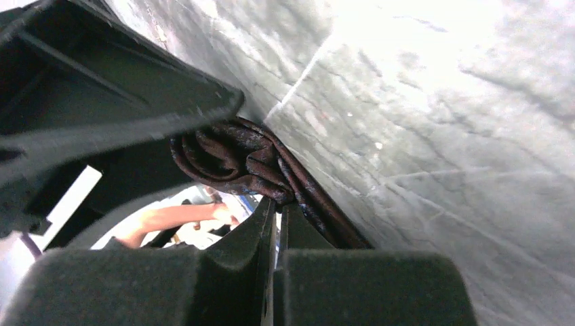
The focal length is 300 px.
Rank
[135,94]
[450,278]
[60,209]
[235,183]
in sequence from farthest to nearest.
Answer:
[60,209] > [235,183] > [135,94] > [450,278]

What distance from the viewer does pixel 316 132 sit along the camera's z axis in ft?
0.307

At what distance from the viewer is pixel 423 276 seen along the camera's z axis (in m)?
0.031

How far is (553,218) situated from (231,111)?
10.1cm

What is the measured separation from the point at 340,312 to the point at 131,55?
5.12 inches

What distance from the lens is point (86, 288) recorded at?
31 millimetres

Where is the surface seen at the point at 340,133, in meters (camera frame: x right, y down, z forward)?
(0.013, -0.008, 0.082)

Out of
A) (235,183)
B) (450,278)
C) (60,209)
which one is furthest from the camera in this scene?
(60,209)

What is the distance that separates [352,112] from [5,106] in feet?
0.407

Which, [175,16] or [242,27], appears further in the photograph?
[175,16]

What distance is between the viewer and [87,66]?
11.7 cm

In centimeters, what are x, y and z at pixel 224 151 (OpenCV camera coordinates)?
(-3.3, -0.5, 14.2)

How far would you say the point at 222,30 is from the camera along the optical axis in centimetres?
10.8

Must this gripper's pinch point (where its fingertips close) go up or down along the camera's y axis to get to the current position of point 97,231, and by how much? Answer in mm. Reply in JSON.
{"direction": "down", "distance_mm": 21}

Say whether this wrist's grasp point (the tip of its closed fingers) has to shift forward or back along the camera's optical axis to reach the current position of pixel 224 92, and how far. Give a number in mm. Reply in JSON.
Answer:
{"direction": "back", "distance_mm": 31}

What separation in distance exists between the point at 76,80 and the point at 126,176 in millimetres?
70

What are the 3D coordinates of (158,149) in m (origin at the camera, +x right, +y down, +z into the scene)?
(-0.081, -0.008, 0.176)

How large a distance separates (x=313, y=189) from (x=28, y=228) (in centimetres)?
15.1

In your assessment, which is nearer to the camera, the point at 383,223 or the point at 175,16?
the point at 383,223

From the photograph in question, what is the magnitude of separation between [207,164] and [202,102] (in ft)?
0.141

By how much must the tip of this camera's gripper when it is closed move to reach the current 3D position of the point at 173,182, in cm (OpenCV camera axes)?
(-6.3, -0.7, 2.0)

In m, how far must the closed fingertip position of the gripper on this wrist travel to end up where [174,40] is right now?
0.120

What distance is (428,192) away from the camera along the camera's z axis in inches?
2.56

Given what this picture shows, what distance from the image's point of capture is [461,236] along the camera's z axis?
0.064m

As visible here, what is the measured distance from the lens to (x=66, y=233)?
160 millimetres

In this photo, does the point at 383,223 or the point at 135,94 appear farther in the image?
the point at 135,94

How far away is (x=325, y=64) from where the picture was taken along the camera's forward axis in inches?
2.70
